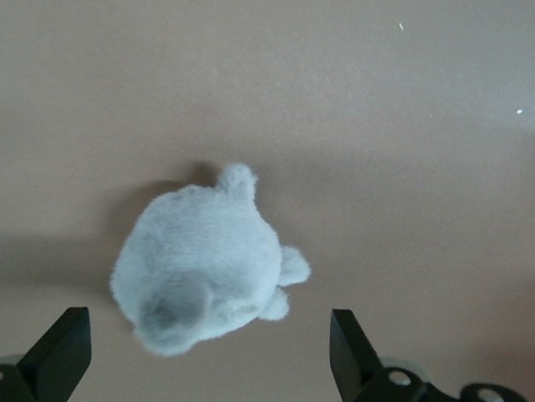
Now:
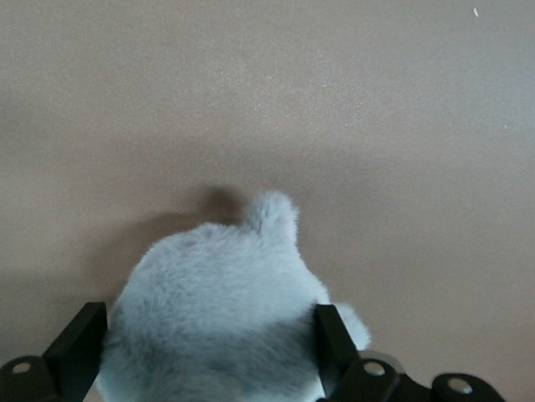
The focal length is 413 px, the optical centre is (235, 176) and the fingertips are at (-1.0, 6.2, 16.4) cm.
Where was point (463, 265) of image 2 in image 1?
[399, 225]
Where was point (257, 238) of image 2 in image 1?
[225, 194]
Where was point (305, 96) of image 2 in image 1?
[264, 93]
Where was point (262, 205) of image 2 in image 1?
[229, 173]
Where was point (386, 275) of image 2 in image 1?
[334, 231]
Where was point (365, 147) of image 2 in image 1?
[314, 132]
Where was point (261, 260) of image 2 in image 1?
[226, 208]
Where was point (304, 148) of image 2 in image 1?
[264, 133]
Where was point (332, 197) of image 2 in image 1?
[288, 170]
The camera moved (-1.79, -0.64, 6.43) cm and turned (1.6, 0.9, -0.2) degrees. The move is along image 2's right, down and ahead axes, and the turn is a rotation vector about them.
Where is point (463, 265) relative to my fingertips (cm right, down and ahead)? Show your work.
In image 1: (399, 225)
Lens distortion: small
Corrected for the turn = (399, 225) rotated by (-1.6, -0.9, 0.2) degrees = (392, 237)
Disparity in x = 392 − 463 = -71 px
Pixels from centre = 392 − 235 = 157 px
Depth = (focal length × move right − pixels from centre × move ahead) / disparity = (413 × (-1.79) − 157 × 6.43) / (-71) = (-739.27 − 1009.51) / (-71) = -1748.78 / (-71) = 24.6 cm
Right of the camera = (x − centre x) × depth / focal length = (463 − 235) × 24.6 / 413 = 13.6 cm
Down from the camera = (y − centre y) × depth / focal length = (265 − 176) × 24.6 / 413 = 5.3 cm
Offset = (right, down, depth) − fingertips = (13.6, 5.3, 24.6) − (-1.0, 6.2, 16.4) = (14.6, -0.9, 8.2) cm
Would closing now pinch that exact spot? no
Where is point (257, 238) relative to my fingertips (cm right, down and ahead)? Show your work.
In image 1: (225, 194)
Lens distortion: small
Corrected for the turn = (225, 194) rotated by (-1.6, -0.9, 0.2) degrees = (218, 206)
Disparity in x = 218 − 257 = -39 px
Pixels from centre = 218 − 235 = -17 px
Depth = (focal length × move right − pixels from centre × move ahead) / disparity = (413 × (-1.79) − (-17) × 6.43) / (-39) = (-739.27 − (-109.31)) / (-39) = -629.96 / (-39) = 16.2 cm
Right of the camera = (x − centre x) × depth / focal length = (257 − 235) × 16.2 / 413 = 0.9 cm
Down from the camera = (y − centre y) × depth / focal length = (238 − 176) × 16.2 / 413 = 2.4 cm
Offset = (right, down, depth) − fingertips = (0.9, 2.4, 16.2) − (-1.0, 6.2, 16.4) = (1.9, -3.8, -0.2) cm
Would closing now pinch that exact spot? no
